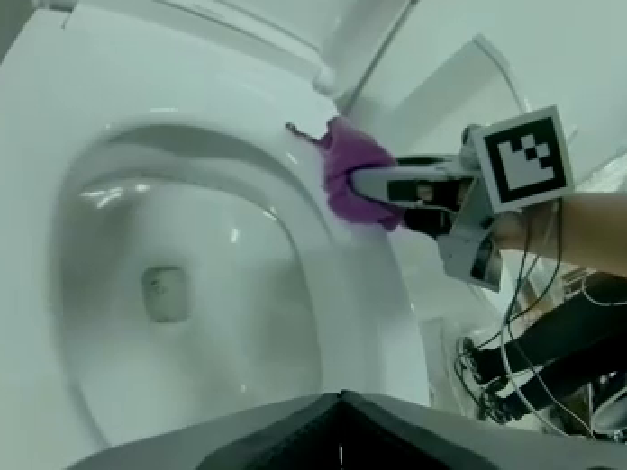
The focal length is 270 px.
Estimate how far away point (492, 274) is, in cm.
23.7
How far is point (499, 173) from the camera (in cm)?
17.1
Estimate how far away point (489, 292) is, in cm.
56.9
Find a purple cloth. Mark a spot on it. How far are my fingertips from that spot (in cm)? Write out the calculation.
Where the fingertips would meet: at (349, 381), depth ~ 11.0 cm
Purple cloth: at (348, 150), depth ~ 24.4 cm
Ahead = object depth - fingertip depth = 24.4 - 11.0 = 13.4 cm
Right of the fingertips ~ 0.8 cm
Down from the fingertips ~ -15.2 cm
Total distance = sqrt(ahead**2 + right**2 + down**2) = sqrt(13.4**2 + 0.8**2 + (-15.2)**2) = 20.3 cm
